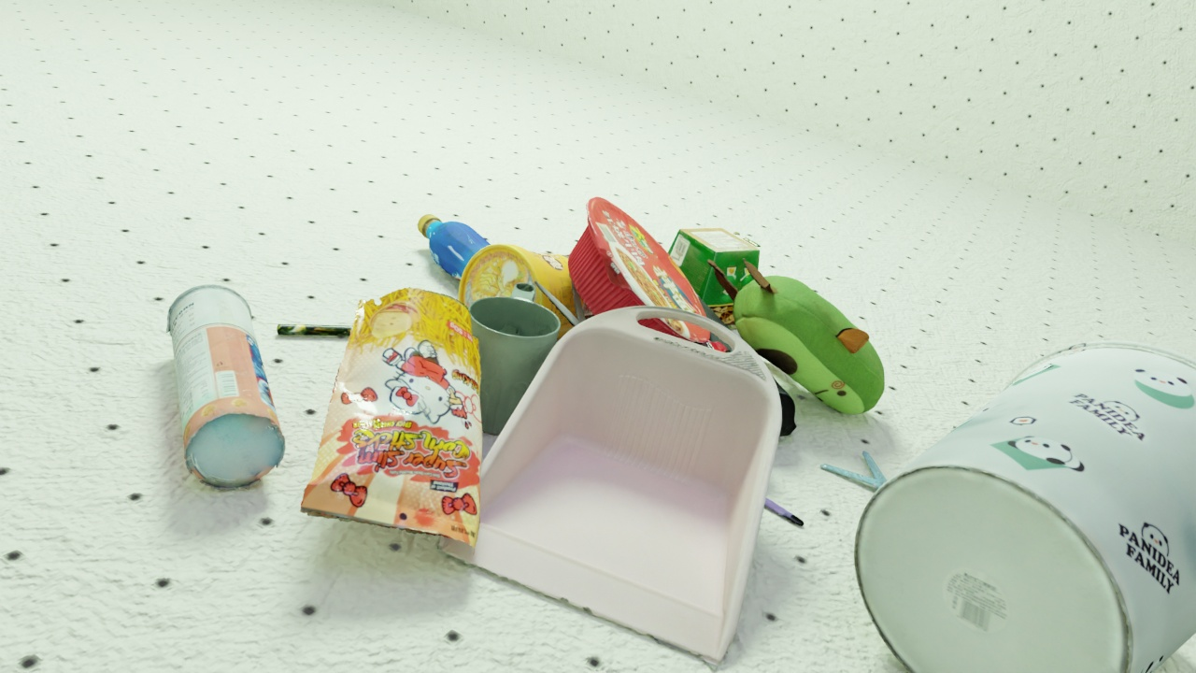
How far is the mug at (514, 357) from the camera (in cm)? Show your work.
Edge pixels: (482, 298), (497, 434)
True span parallel to the image plane: about 12.9 cm
Apparent span = sqrt((497 - 482)^2 + (434 - 298)^2) = 137 px
Focal length: about 860 px
Depth = focal length * true span / apparent span = 860 * 12.9 / 137 = 81.0 cm
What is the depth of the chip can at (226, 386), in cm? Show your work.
Edge pixels: (213, 285), (239, 488)
True span parallel to the image plane: about 16.7 cm
Apparent span = sqrt((239 - 213)^2 + (488 - 285)^2) = 205 px
Depth = focal length * true span / apparent span = 860 * 16.7 / 205 = 70.1 cm
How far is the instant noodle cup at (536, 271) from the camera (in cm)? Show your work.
Edge pixels: (459, 279), (582, 319)
True span parallel to the image plane: about 14.1 cm
Apparent span = sqrt((582 - 459)^2 + (319 - 279)^2) = 129 px
Depth = focal length * true span / apparent span = 860 * 14.1 / 129 = 94.0 cm
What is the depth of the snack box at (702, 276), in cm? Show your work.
Edge pixels: (671, 244), (752, 281)
True span parallel to the image plane: about 11.6 cm
Apparent span = sqrt((752 - 671)^2 + (281 - 244)^2) = 89 px
Depth = focal length * true span / apparent span = 860 * 11.6 / 89 = 112.1 cm
